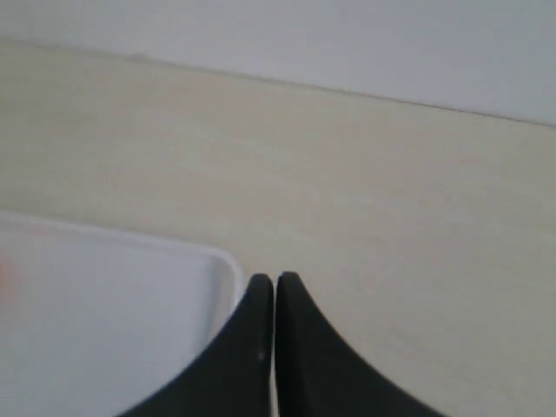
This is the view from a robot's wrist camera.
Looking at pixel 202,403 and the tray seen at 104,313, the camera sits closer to pixel 202,403.
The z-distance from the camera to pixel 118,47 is 0.447 meters.
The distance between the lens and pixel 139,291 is 0.345 meters.
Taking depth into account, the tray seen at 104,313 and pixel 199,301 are 0.073 meters apart.
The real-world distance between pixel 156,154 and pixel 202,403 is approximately 0.372 meters.
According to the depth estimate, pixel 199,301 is 0.344 meters from the camera.
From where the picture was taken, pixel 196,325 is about 0.335 meters away.
